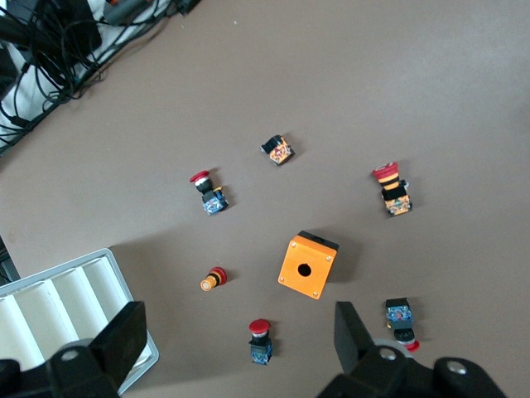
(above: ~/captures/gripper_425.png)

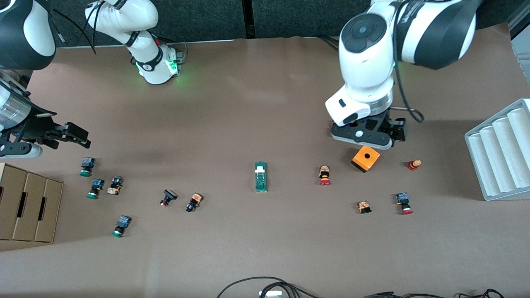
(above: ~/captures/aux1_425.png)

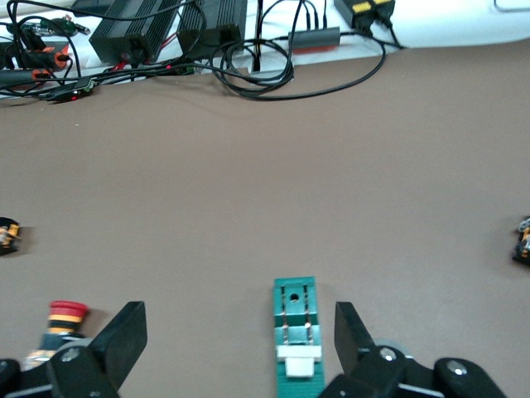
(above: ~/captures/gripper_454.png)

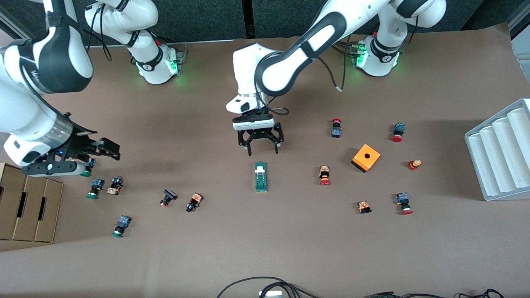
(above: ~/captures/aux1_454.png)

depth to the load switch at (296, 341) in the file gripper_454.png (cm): 29.3
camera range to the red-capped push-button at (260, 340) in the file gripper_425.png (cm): 60.3
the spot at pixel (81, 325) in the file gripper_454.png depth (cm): 36.5
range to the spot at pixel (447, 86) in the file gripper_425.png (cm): 44.4
